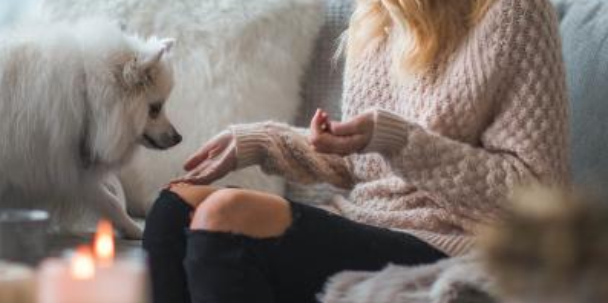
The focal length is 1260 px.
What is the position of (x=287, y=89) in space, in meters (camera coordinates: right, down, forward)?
(-0.04, -0.14, 2.81)

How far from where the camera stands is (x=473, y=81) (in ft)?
6.65

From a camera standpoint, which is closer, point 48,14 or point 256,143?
point 256,143

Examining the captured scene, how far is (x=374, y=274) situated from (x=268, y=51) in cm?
99

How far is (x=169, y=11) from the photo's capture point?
9.36 ft

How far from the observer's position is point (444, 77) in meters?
2.09

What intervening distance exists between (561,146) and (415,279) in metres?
0.34

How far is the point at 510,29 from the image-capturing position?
2.00 m

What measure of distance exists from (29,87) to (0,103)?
0.21 ft

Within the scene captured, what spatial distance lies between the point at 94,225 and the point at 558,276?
1.83 metres

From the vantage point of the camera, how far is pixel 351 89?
2324 mm

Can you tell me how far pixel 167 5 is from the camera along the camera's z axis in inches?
113

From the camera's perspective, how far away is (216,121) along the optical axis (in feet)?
9.00

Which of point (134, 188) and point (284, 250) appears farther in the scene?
point (134, 188)

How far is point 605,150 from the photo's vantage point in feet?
7.71

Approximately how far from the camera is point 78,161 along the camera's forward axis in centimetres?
249

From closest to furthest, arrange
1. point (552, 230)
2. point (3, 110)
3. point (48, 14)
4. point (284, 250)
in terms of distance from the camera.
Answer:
point (552, 230) → point (284, 250) → point (3, 110) → point (48, 14)

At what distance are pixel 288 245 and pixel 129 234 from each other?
0.73 m

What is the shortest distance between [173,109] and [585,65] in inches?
35.3

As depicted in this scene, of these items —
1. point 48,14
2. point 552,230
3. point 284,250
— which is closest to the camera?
point 552,230

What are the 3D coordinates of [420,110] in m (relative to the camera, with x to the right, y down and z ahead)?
(0.19, -0.07, 2.12)

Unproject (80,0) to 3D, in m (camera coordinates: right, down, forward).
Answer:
(-0.52, -0.35, 2.89)

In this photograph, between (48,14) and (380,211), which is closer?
(380,211)
